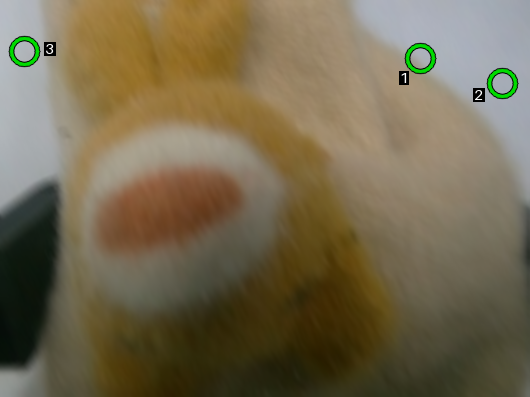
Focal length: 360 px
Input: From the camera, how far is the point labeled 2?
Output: 4.8 inches.
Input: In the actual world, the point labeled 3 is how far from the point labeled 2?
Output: 6.1 inches.
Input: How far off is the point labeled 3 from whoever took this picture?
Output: 4.3 inches.
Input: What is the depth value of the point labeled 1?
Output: 4.7 inches.
